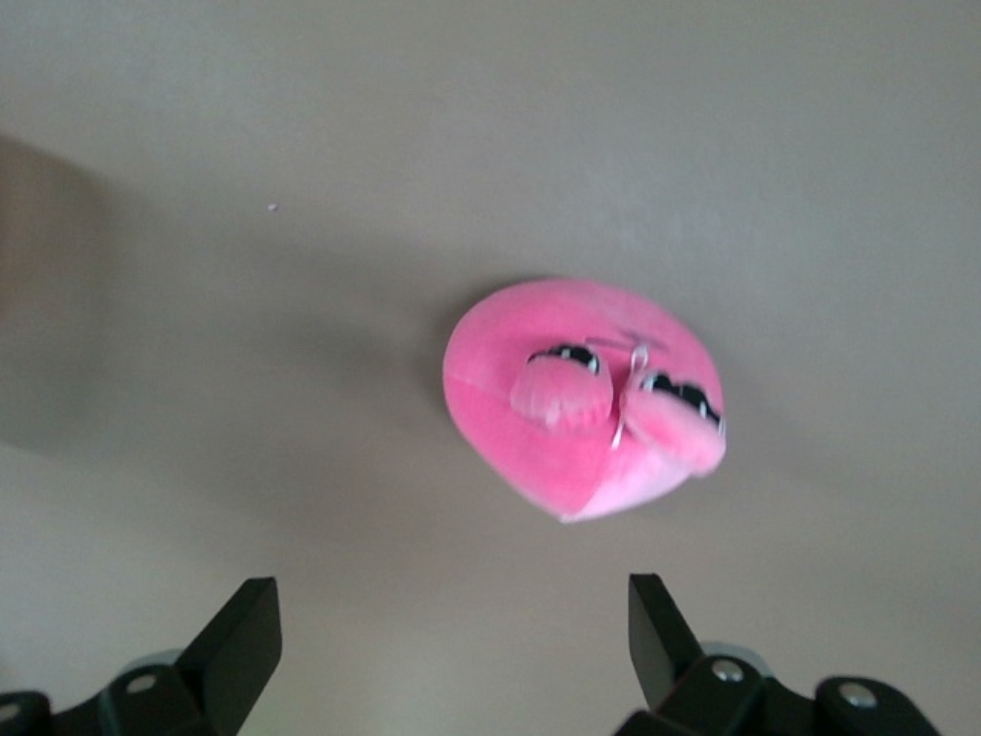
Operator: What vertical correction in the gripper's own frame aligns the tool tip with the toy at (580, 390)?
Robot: Up 3.6 centimeters
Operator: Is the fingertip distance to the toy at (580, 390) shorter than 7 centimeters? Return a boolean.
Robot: False
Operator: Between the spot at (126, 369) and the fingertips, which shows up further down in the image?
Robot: The fingertips
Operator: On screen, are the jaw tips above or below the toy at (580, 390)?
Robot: Below
